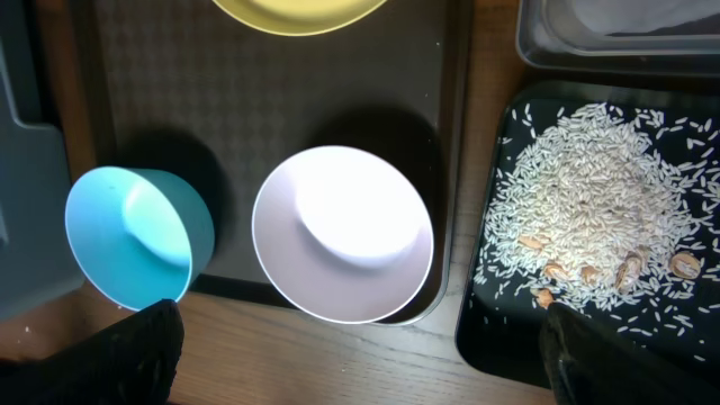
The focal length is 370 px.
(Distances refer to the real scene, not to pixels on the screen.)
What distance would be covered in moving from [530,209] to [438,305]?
0.099m

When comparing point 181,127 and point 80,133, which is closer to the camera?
point 181,127

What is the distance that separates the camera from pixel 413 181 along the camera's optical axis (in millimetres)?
258

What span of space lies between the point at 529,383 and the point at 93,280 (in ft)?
1.124

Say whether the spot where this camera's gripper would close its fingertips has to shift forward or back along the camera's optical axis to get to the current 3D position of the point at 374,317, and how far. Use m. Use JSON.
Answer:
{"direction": "forward", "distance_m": 0.145}

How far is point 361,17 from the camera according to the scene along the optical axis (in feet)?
0.721

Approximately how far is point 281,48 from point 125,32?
0.136m

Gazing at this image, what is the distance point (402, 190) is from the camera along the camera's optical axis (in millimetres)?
250

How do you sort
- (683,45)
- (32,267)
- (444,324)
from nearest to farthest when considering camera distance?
(683,45), (444,324), (32,267)

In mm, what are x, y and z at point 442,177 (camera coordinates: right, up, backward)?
(59, 16, -251)

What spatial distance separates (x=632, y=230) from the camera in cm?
21.9

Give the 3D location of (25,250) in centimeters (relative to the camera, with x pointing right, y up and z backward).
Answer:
(-28.9, -4.3, -31.5)

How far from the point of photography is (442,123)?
0.243m

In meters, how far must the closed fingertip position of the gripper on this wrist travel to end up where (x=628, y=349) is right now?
0.058

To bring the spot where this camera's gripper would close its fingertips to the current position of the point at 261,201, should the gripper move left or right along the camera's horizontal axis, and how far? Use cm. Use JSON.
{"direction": "left", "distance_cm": 6.3}

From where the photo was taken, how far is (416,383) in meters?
0.304

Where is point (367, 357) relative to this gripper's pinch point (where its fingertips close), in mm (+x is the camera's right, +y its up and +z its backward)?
(9, -98, -215)

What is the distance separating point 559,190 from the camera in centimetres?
23.2

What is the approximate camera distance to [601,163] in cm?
22.3

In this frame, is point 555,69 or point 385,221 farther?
point 385,221

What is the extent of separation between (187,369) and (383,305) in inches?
9.92

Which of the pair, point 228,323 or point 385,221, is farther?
point 228,323

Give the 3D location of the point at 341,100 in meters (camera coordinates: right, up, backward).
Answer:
(-0.011, 0.070, -0.257)

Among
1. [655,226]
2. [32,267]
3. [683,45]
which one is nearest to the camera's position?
[683,45]

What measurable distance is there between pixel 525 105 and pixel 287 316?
0.250m

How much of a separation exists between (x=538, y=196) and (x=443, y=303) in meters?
0.105

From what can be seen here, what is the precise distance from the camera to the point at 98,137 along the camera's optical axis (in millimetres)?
315
